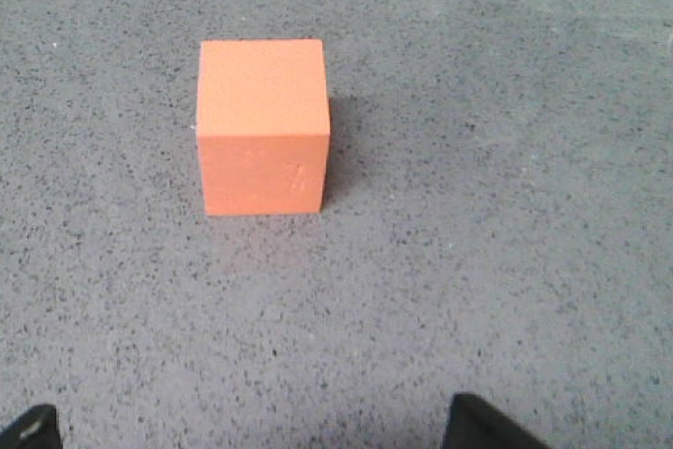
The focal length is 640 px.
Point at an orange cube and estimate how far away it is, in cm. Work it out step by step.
Position in the image: (262, 93)
Endpoints: (263, 41), (263, 214)
Apparent span = 214 - 41 = 173 px
Physical span ≈ 8.4 cm
Depth = focal length * physical span / apparent span = 640 * 8.4 / 173 = 31.1 cm
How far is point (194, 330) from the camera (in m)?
0.307
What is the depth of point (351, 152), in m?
0.358
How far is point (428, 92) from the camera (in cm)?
38.0
